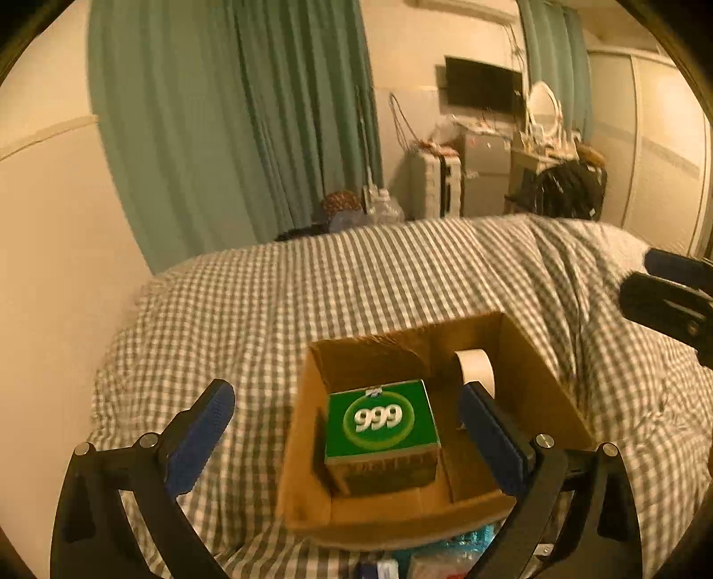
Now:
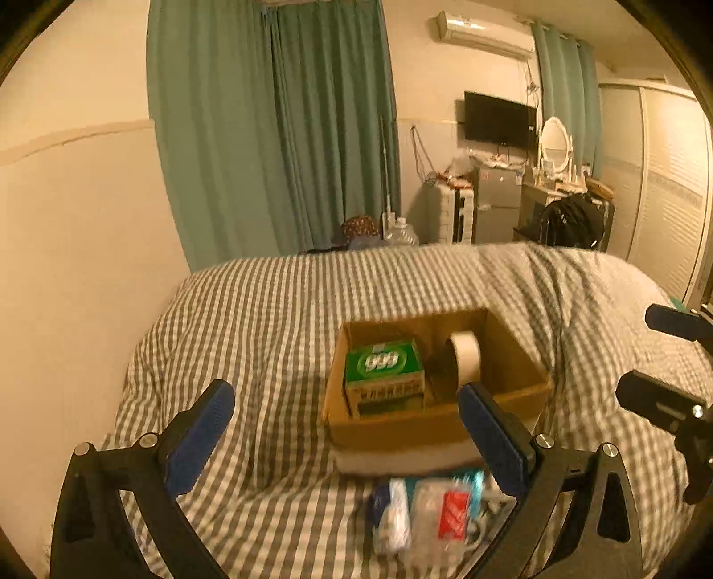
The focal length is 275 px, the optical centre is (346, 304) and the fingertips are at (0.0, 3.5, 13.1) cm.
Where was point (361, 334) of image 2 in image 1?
[339, 354]
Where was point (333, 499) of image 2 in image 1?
[313, 572]
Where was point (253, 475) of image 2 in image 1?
[222, 531]
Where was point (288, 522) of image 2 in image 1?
out of view
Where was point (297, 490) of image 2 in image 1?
[272, 553]
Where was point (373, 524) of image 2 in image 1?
out of view
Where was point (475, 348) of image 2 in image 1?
[488, 369]
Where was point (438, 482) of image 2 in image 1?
[441, 560]
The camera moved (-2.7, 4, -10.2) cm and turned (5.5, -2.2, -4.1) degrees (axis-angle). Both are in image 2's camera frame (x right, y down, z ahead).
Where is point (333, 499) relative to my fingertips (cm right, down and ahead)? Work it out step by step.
Same point in image 1: (313, 572)
Lens distortion: too large to triangulate
Estimated depth ≈ 23.0 cm
Right of the camera ≈ -1.3 cm
Down from the camera ≈ 20.0 cm
From the fingertips = (right, down, depth) - fingertips = (-1.3, 20.0, 23.0) - (0.0, 3.5, 13.1) = (-1.3, 16.5, 9.9) cm
Between the fingers? no
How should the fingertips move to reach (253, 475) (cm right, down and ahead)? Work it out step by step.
Same point in image 1: (222, 531)
Lens distortion: too large to triangulate
Estimated depth ≈ 28.5 cm
Right of the camera ≈ -11.8 cm
Down from the camera ≈ 21.6 cm
From the fingertips = (right, down, depth) - fingertips = (-11.8, 21.6, 28.5) - (0.0, 3.5, 13.1) = (-11.8, 18.1, 15.4) cm
Between the fingers? no
